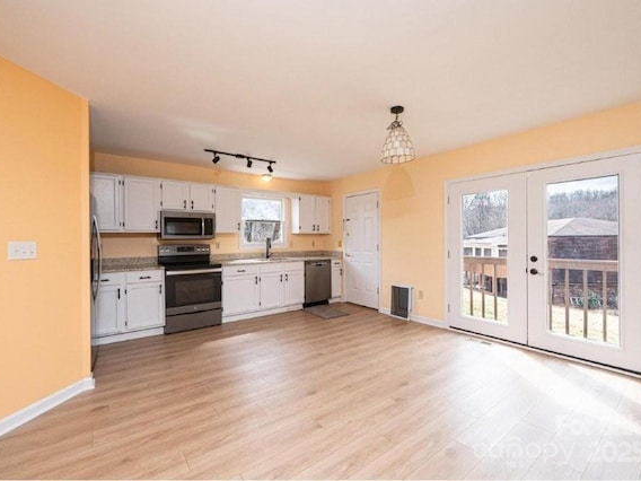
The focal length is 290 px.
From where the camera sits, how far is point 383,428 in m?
2.02

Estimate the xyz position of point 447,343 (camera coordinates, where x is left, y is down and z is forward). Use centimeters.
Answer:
(-155, 126, 365)

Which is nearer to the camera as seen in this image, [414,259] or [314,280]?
[414,259]

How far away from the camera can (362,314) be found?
198 inches

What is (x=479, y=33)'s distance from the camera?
1.82m

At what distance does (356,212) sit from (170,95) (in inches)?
151

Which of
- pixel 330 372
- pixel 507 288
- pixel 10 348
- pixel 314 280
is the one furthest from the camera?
pixel 314 280

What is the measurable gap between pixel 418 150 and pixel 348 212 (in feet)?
6.73

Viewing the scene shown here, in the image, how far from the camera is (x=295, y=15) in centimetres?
164

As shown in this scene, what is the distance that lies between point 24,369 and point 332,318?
355 centimetres

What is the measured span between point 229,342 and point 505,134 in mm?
4197

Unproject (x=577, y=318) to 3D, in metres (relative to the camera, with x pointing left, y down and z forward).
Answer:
(-2.70, 0.83, 3.18)

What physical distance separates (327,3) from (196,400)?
2.86m

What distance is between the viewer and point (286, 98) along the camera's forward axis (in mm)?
2618

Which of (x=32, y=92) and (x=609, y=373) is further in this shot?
(x=609, y=373)

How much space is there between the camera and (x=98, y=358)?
3.13 metres

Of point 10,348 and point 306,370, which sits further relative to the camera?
point 306,370

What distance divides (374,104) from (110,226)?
361cm

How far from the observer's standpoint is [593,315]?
3086mm

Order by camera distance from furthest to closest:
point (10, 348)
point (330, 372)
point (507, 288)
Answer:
point (507, 288) > point (330, 372) > point (10, 348)

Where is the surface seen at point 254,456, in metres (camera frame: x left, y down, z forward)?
(0.40, 1.29, 1.74)

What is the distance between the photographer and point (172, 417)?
2113mm

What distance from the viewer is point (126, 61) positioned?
2.03 meters
